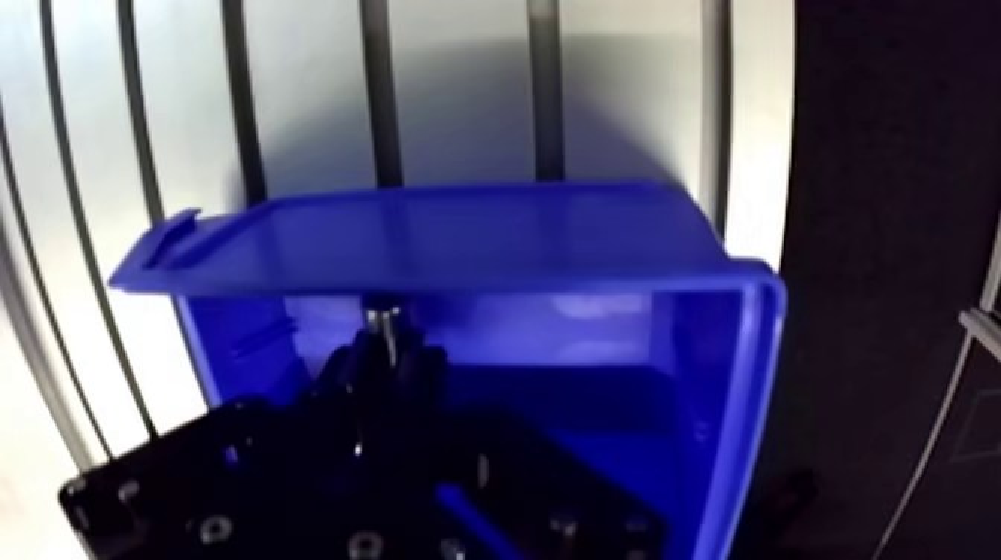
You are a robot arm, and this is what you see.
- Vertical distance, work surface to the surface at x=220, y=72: 0.0 cm
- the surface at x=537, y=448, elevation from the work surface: 7.7 cm
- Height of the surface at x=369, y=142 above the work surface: 0.0 cm
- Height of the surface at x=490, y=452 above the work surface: 7.7 cm
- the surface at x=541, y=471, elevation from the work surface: 8.5 cm
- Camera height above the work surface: 16.8 cm
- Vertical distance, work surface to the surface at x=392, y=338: 2.8 cm
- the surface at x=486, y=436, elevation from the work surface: 7.4 cm
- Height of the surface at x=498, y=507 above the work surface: 8.3 cm
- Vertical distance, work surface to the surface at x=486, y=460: 7.7 cm
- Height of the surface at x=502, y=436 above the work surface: 7.4 cm
